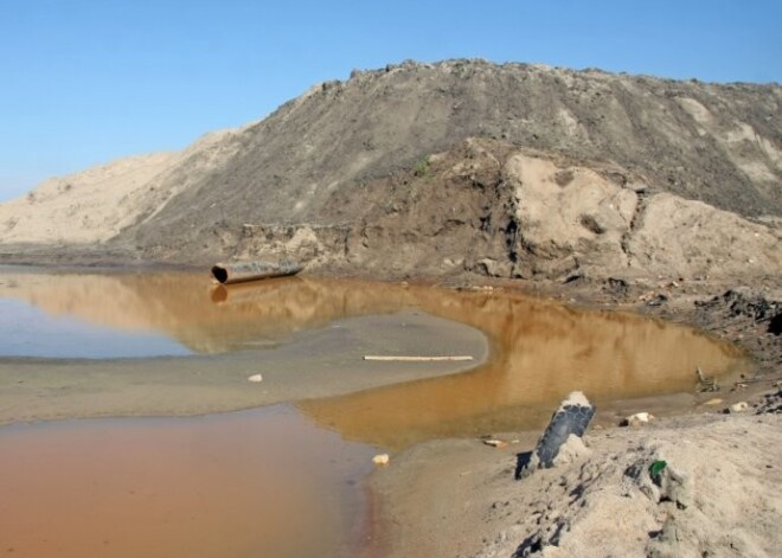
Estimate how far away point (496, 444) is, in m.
9.484
